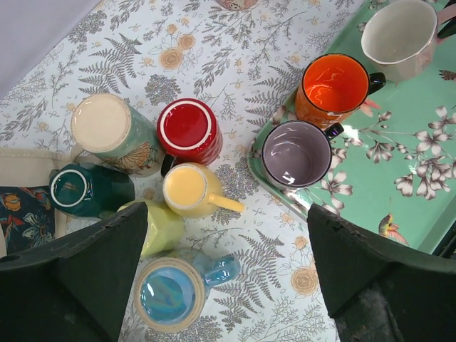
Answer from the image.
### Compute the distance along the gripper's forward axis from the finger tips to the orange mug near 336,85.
29.7 cm

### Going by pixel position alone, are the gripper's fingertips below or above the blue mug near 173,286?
above

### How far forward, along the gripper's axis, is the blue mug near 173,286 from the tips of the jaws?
2.4 cm

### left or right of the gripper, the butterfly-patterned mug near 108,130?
left

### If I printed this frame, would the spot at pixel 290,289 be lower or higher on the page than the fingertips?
lower

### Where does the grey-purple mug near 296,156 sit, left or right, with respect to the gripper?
right

